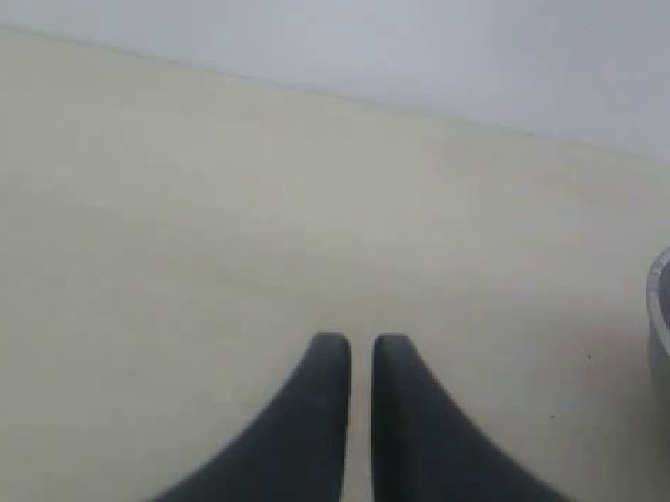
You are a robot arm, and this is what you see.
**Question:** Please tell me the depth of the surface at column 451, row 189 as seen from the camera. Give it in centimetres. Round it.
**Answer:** It's roughly 57cm from the lens.

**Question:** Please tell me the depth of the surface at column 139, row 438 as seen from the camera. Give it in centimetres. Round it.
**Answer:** It's roughly 32cm from the lens.

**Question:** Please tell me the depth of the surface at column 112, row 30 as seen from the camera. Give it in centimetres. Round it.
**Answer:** It's roughly 69cm from the lens.

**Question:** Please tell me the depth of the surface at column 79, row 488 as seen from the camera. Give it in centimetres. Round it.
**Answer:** It's roughly 30cm from the lens.

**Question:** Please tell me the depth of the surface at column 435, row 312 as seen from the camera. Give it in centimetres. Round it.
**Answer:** It's roughly 43cm from the lens.

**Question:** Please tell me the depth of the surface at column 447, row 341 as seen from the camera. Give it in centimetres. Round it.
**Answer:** It's roughly 41cm from the lens.

